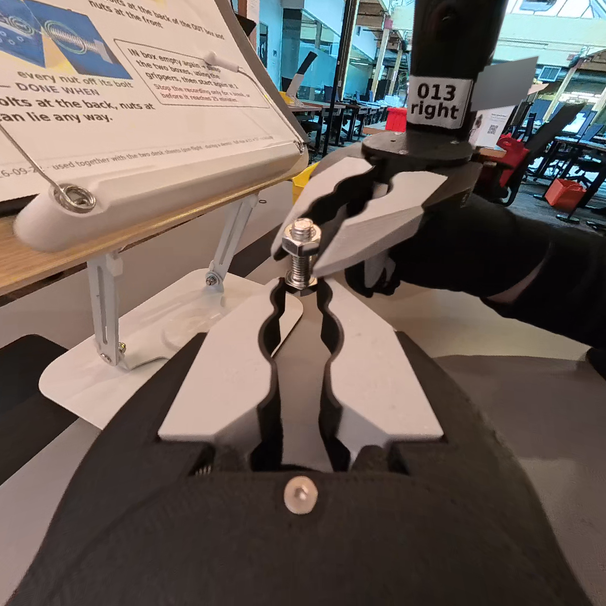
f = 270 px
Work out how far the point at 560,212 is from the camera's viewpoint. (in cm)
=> Around 364.9 centimetres
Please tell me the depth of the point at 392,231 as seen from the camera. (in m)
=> Around 0.129 metres
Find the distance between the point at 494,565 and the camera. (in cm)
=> Around 4.1 centimetres
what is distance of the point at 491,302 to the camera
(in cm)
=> Around 27.0 centimetres
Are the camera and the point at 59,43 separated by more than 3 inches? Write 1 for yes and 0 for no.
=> 1
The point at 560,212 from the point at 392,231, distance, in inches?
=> Around 198.0 inches
